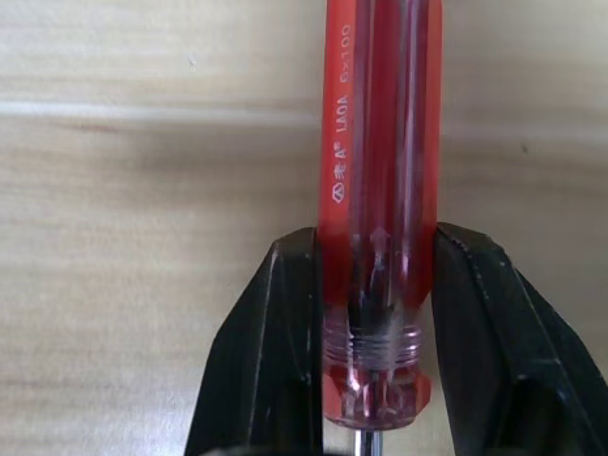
**Question:** which one is more distant the spot at pixel (x=454, y=234) or the spot at pixel (x=307, y=24)
Return JSON.
**Answer:** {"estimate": "spot at pixel (x=307, y=24)"}

**Question:** Distance between the spot at pixel (x=357, y=417) and the spot at pixel (x=454, y=234) please
(in centimeters) Return JSON.
**Answer:** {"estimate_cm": 3.9}

**Question:** What's the distance from my viewpoint to the spot at pixel (x=433, y=260), in centimeters? Return JSON.
**Answer:** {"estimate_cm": 9.9}

**Question:** Distance of the spot at pixel (x=603, y=208) from the lens, in centimeters? Return JSON.
**Answer:** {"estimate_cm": 11.8}

**Question:** I'd like the distance from the camera to the spot at pixel (x=83, y=407). (in centimeters) Return JSON.
**Answer:** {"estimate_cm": 11.7}

**Question:** I want to know how far the spot at pixel (x=17, y=444) is from the spot at pixel (x=603, y=208). (in centimeters) Return JSON.
**Answer:** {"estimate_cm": 14.3}

**Question:** How far back from the lens is the spot at pixel (x=17, y=444), in centimeters? Return JSON.
**Answer:** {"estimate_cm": 11.7}

**Question:** Say the depth of the spot at pixel (x=357, y=417). (in centimeters) Return JSON.
**Answer:** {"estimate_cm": 9.8}

